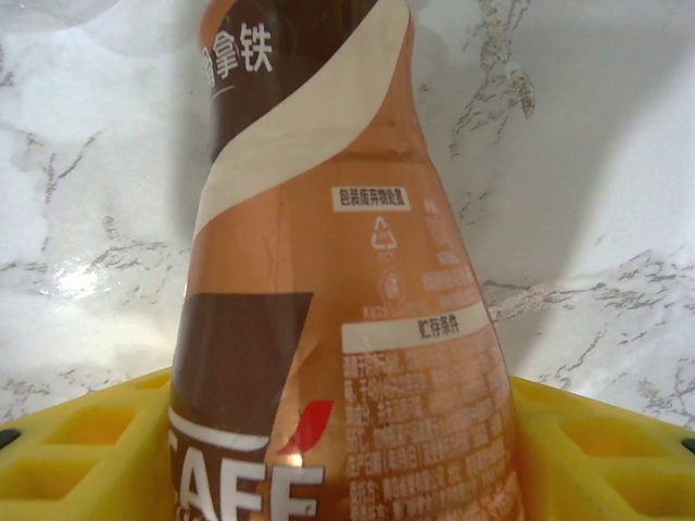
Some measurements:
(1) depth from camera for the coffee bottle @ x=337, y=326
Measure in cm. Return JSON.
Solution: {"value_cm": 5.7}
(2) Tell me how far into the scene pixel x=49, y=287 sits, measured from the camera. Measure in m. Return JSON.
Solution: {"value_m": 0.096}
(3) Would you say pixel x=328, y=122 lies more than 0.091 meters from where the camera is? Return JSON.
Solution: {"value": false}
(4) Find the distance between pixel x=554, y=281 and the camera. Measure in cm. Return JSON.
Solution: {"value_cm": 11.0}
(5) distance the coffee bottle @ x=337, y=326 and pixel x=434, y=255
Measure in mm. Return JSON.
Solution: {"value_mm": 19}
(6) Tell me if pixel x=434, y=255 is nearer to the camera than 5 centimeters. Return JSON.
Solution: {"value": false}
